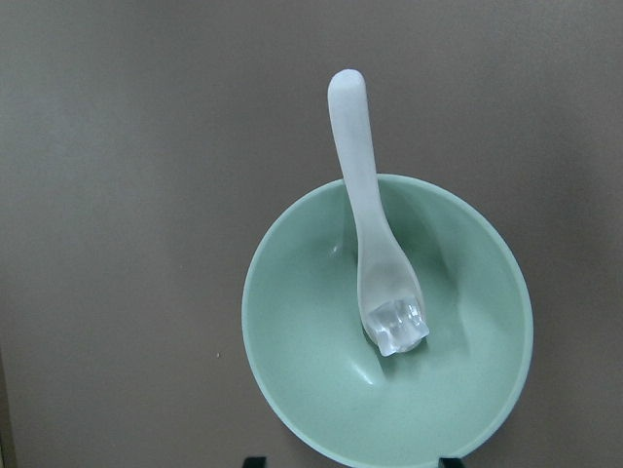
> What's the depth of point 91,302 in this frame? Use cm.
Approximately 34.1cm.
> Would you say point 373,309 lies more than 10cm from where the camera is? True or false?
True.
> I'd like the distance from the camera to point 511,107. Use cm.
Approximately 24.0cm.
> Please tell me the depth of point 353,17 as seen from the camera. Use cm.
Approximately 27.6cm.
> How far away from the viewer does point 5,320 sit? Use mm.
Approximately 376mm.
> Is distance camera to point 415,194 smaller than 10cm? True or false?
False.
